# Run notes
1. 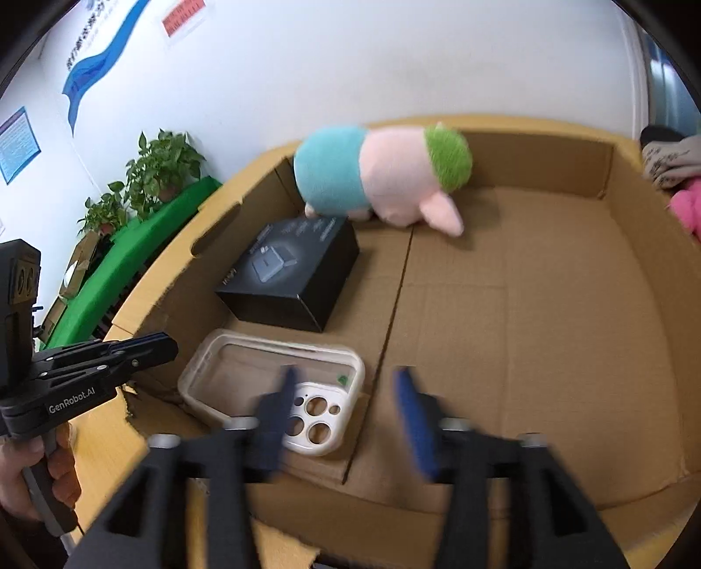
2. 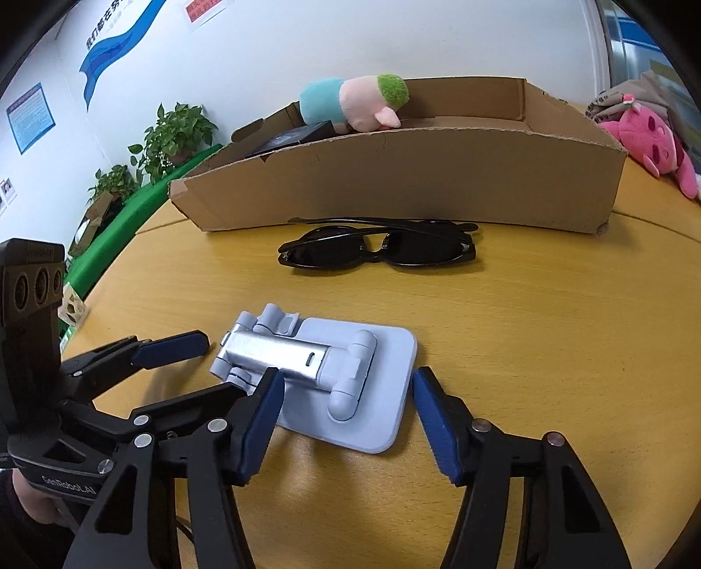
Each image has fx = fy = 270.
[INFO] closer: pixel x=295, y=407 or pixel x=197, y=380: Pixel x=295, y=407.
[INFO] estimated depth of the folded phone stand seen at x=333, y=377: 11.4cm.
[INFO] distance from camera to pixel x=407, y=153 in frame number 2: 14.7cm.
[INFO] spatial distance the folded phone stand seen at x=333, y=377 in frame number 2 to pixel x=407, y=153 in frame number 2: 13.8cm.
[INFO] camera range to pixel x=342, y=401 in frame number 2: 10.7cm.
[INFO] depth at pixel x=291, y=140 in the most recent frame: 29.3cm.
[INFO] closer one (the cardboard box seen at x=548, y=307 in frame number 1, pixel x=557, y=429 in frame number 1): Pixel x=557, y=429 in frame number 1.
